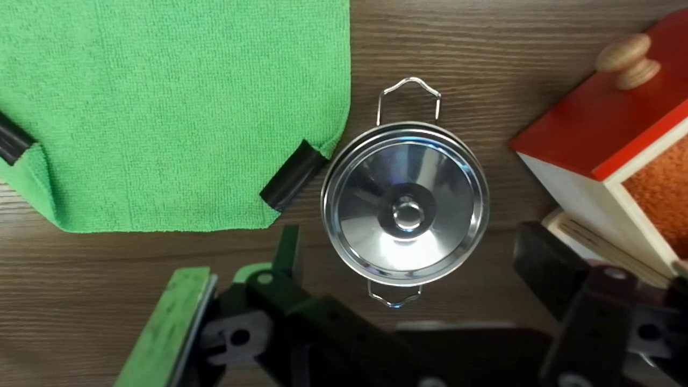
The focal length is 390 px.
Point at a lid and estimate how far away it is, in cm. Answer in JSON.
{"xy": [405, 205], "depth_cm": 24.4}
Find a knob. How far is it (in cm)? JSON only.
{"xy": [622, 59], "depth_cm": 18.6}
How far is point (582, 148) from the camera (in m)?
0.18
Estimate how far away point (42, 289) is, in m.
0.29
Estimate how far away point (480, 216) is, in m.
0.24
